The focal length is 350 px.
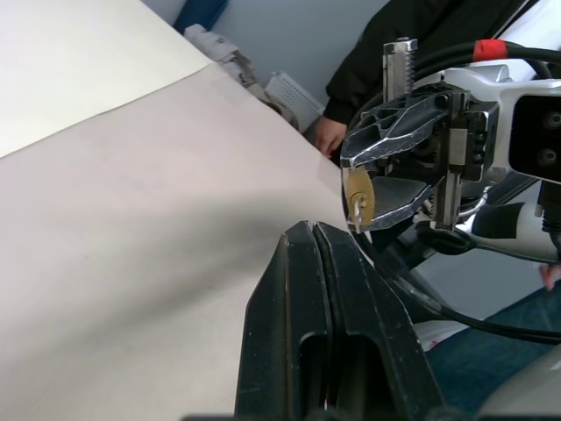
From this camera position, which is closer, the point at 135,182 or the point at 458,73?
the point at 458,73

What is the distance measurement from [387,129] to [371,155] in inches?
0.76

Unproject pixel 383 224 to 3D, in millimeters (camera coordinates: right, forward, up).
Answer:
(45, 150, -6)

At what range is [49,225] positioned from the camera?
0.750 ft

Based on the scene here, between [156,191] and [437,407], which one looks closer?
[437,407]

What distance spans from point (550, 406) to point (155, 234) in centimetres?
30.9

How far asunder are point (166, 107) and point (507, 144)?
0.381 metres

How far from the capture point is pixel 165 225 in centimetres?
29.6

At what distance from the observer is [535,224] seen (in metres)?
0.323

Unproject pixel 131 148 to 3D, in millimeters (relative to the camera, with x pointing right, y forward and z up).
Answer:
(-146, 337, 62)

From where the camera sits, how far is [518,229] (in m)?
0.335

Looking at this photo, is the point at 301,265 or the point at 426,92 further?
the point at 426,92

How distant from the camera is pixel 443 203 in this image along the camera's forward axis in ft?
0.592

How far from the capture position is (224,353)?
25.1 cm

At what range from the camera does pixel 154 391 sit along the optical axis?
0.201 meters

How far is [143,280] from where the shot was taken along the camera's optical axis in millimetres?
247

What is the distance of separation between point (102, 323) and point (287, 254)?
7.19 inches

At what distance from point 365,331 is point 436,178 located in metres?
0.138

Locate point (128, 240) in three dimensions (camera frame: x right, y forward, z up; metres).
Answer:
(-0.116, 0.262, -0.022)

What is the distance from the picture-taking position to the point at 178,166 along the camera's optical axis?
14.35 inches

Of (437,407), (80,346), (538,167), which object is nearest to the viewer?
(437,407)

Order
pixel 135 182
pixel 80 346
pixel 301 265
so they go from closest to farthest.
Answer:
1. pixel 301 265
2. pixel 80 346
3. pixel 135 182

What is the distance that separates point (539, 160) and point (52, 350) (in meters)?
0.265
